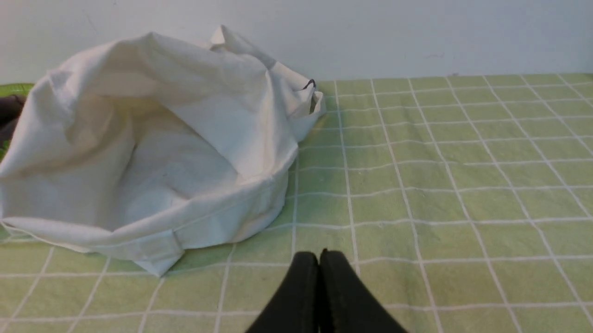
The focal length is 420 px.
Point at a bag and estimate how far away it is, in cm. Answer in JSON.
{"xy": [165, 121], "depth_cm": 42.0}
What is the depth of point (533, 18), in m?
0.508
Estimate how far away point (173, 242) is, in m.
0.296
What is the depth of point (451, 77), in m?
0.558
